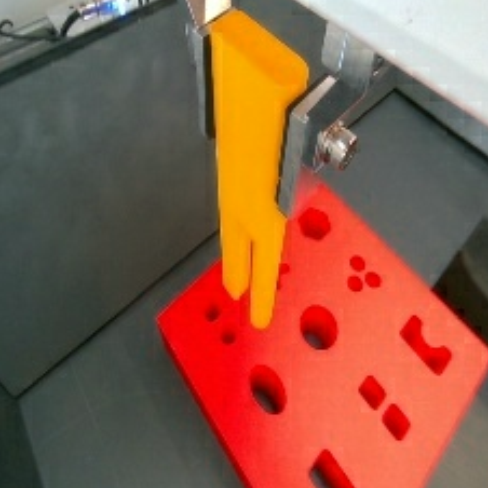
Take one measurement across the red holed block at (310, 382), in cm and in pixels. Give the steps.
True span ~ 22.9 cm
Opposite edges: (233, 458), (417, 280)
Span in the image = sqrt((417 - 233)**2 + (458 - 280)**2) = 256 px
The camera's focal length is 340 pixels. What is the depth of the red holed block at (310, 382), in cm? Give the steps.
Depth = focal length * true span / span in the image = 340 * 22.9 / 256 = 30.4 cm
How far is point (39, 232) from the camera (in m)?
0.339
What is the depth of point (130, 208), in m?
0.380
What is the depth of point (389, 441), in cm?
27.9
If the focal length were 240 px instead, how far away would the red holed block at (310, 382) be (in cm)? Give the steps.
Depth = focal length * true span / span in the image = 240 * 22.9 / 256 = 21.5 cm
